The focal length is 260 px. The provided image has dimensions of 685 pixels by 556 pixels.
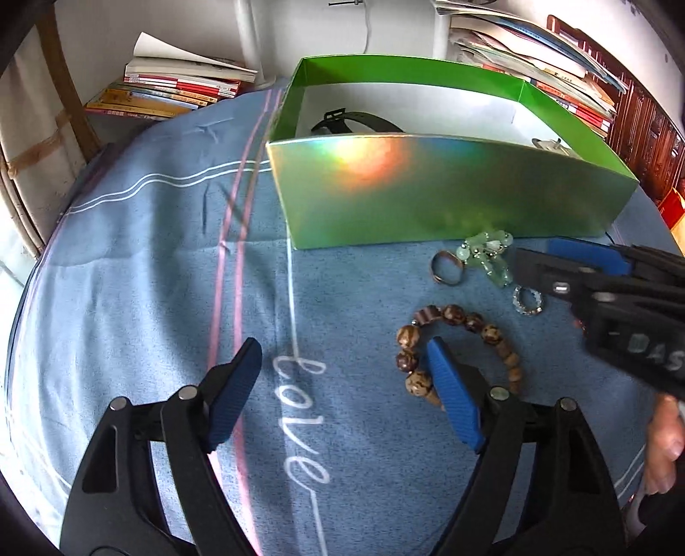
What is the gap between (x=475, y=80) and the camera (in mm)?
216

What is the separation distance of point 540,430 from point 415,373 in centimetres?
6.3

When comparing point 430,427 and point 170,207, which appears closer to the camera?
point 430,427

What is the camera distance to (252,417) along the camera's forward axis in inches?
4.11

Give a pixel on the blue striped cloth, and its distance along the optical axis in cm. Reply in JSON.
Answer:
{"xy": [150, 265], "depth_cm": 15.0}

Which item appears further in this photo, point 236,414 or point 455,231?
point 455,231

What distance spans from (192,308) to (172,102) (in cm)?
37.8

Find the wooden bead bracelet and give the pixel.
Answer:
(453,347)

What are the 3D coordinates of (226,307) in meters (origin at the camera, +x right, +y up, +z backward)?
(-0.065, -0.020, -0.138)

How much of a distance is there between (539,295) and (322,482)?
156 millimetres

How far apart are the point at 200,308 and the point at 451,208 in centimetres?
15.1

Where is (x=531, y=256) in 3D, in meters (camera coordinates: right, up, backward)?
(0.091, 0.007, -0.103)

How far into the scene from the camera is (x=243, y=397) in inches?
3.46

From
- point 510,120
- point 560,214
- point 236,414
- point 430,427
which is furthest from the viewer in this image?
point 510,120

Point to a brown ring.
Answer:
(445,267)

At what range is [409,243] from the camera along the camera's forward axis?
156 mm

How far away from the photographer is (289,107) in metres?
0.14

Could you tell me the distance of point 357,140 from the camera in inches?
3.77

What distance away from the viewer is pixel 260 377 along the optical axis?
0.12 metres

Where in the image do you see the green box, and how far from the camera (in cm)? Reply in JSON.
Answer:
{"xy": [450, 192], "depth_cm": 12.0}

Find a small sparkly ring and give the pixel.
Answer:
(528, 299)

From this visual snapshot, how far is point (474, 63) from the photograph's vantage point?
0.29 m
